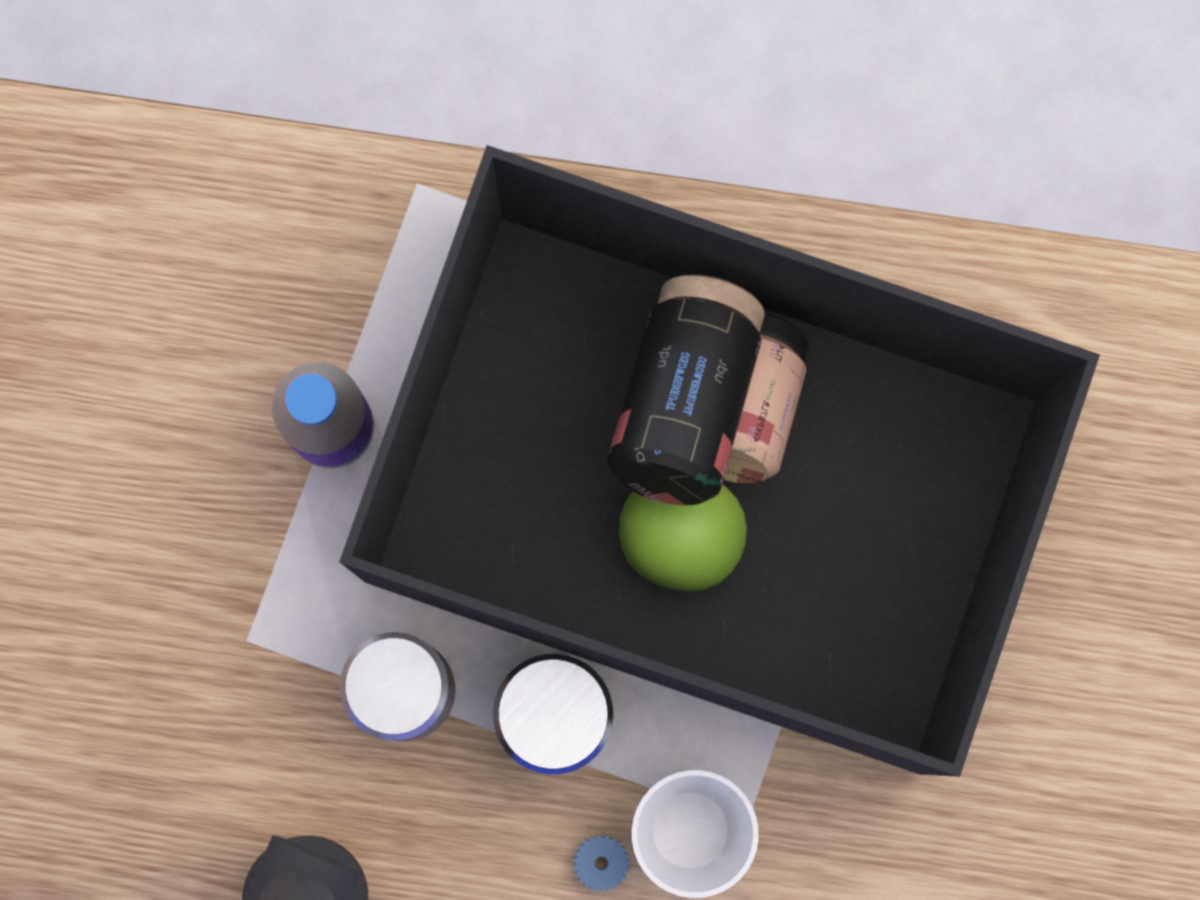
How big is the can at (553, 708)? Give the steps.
Physical size: about 7.3 cm
Edge pixels: (553, 654), (553, 774)
Size in the image = 774 - 654 = 120 px
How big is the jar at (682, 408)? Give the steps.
Physical size: about 14.0 cm
Edge pixels: (656, 500), (719, 279)
Size in the image = sqrt((719 - 656)^2 + (500 - 279)^2) = 230 px
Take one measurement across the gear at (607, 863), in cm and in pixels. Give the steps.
Physical size: about 3.4 cm
Edge pixels: (576, 863), (629, 863)
Size in the image = 629 - 576 = 53 px
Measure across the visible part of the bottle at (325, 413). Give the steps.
Physical size: about 5.5 cm
Edge pixels: (292, 447), (355, 383)
Size in the image = sqrt((355 - 292)^2 + (447 - 383)^2) = 90 px
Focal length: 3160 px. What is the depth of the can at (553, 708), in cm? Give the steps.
Distance from the camera = focal length * physical size / size in the image = 3160 * 7.3 / 120 = 192.2 cm
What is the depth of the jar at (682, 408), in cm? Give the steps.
Distance from the camera = focal length * physical size / size in the image = 3160 * 14.0 / 230 = 192.3 cm
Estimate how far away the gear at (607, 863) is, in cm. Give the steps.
Distance from the camera = focal length * physical size / size in the image = 3160 * 3.4 / 53 = 202.7 cm
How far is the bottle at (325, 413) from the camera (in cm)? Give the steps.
Distance from the camera = focal length * physical size / size in the image = 3160 * 5.5 / 90 = 193.1 cm
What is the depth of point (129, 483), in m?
2.062
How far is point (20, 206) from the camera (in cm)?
207.9
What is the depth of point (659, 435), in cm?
189.1
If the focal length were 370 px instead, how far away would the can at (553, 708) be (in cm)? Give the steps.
Distance from the camera = focal length * physical size / size in the image = 370 * 7.3 / 120 = 22.5 cm
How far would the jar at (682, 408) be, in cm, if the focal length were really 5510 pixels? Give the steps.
Distance from the camera = focal length * physical size / size in the image = 5510 * 14.0 / 230 = 335.4 cm
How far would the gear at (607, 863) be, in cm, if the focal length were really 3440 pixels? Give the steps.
Distance from the camera = focal length * physical size / size in the image = 3440 * 3.4 / 53 = 220.7 cm
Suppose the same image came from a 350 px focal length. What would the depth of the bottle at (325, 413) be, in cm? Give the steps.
Distance from the camera = focal length * physical size / size in the image = 350 * 5.5 / 90 = 21.4 cm
